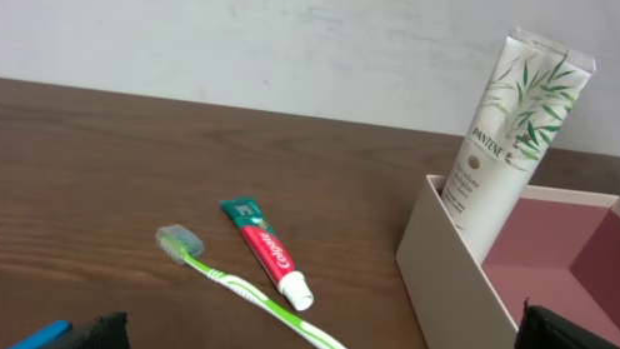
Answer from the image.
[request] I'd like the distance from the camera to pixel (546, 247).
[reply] ~381 mm.
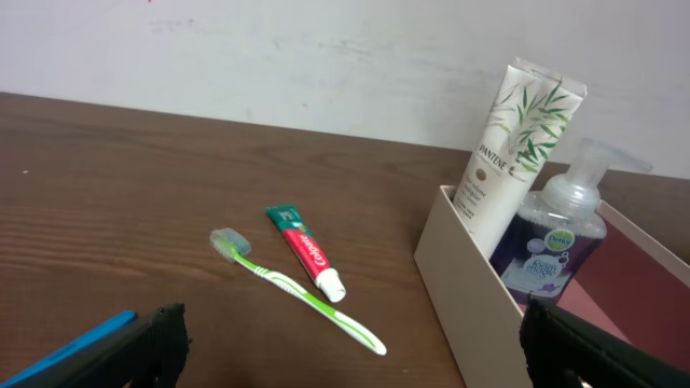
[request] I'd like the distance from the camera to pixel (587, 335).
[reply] ~71 mm.
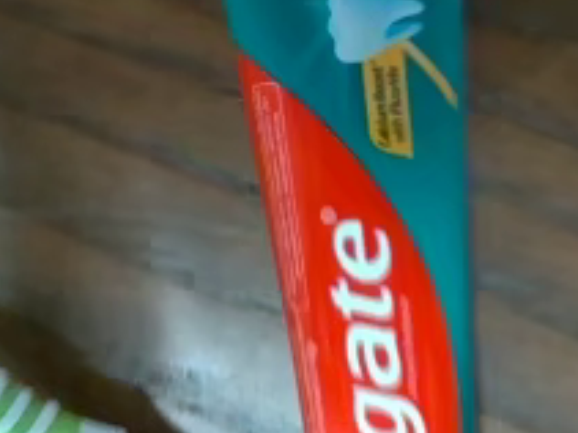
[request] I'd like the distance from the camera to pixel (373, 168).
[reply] ~97 mm.
